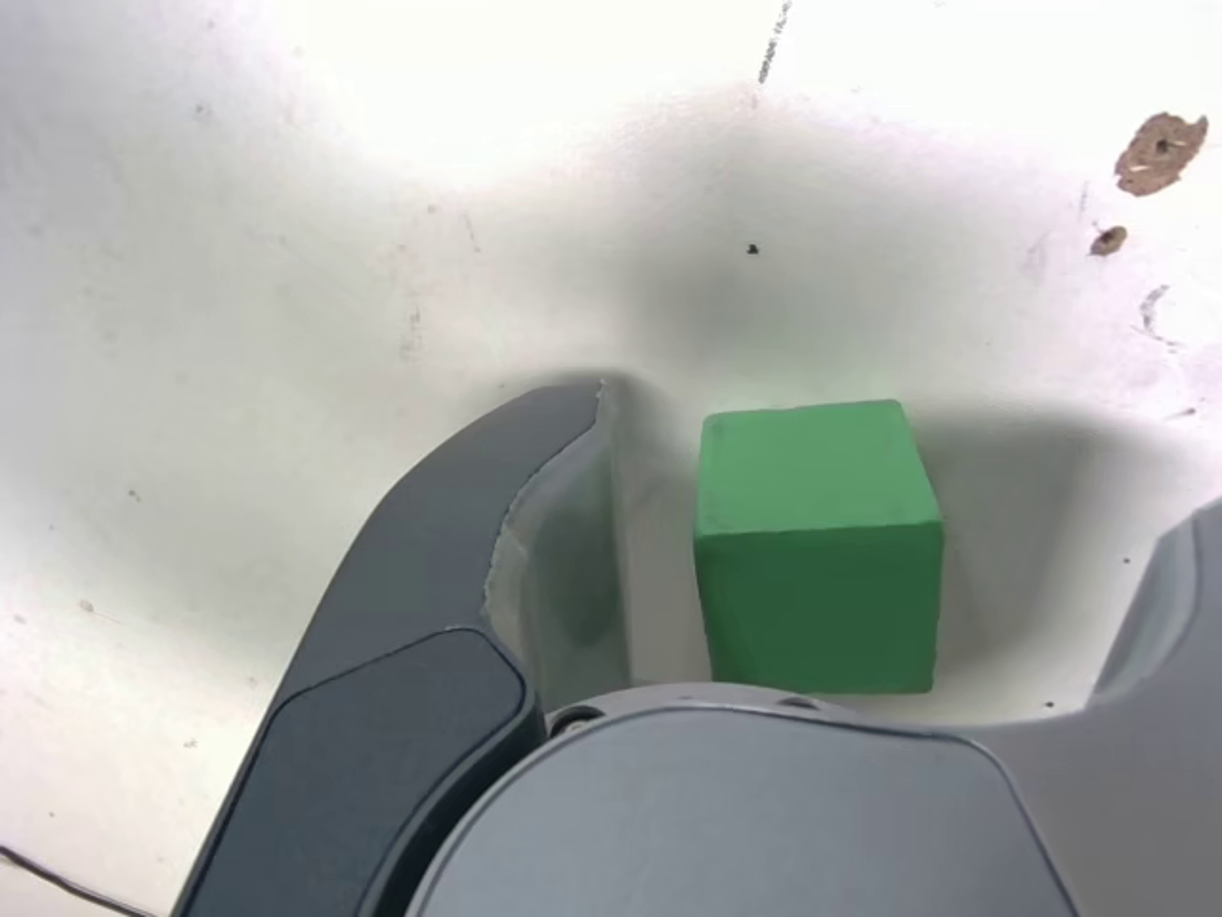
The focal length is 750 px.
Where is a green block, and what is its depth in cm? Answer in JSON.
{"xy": [821, 554], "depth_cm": 11.4}
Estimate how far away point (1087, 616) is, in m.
0.170
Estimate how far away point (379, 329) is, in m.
0.158
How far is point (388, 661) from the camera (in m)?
0.073
